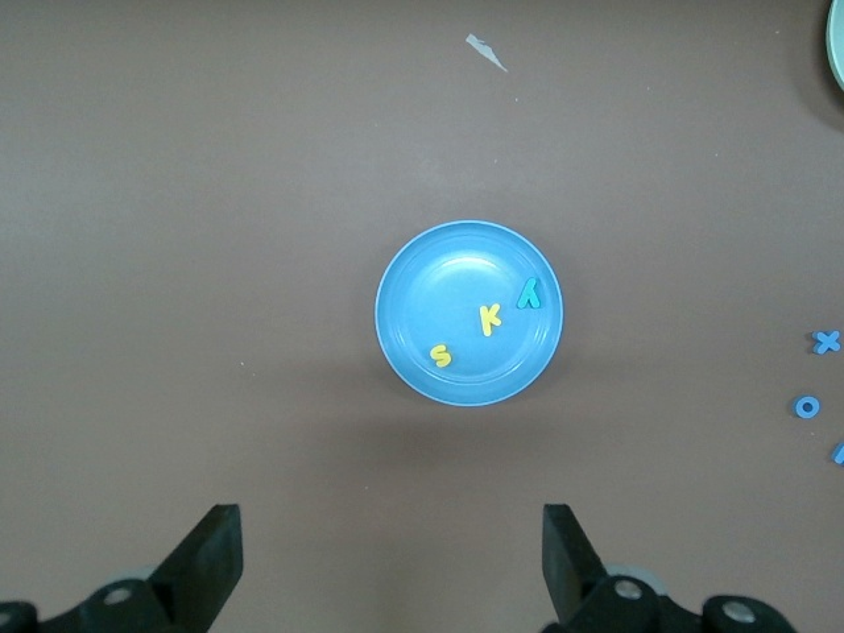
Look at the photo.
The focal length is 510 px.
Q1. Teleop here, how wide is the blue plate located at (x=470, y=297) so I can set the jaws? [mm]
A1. roughly 197mm

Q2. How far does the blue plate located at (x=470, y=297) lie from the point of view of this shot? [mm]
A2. It's 554mm away.

